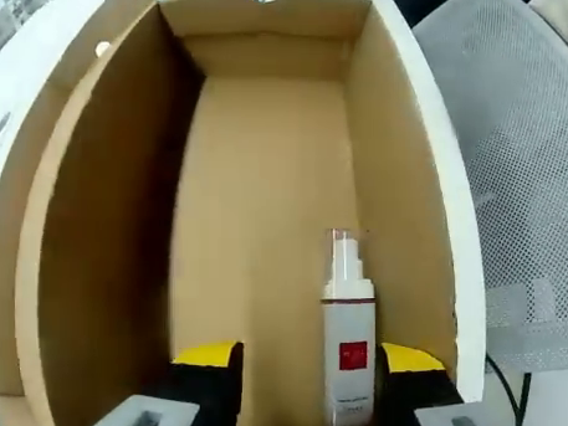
Seen from the camera, the spot at (505, 124) lies at a depth of 182 mm.
The camera sees the spot at (287, 257) at a depth of 159 mm.
A straight line from the spot at (200, 242) to the spot at (327, 395) would be 117 mm long.
Compared with the spot at (301, 399), the spot at (158, 188) is farther from the lens by 35 mm.
From the lens, the spot at (327, 395) is about 113 mm away.
In the real scene, the spot at (158, 188) and the spot at (301, 399) are separated by 164 mm, point to point.
The depth of the spot at (200, 242) is 160 mm.
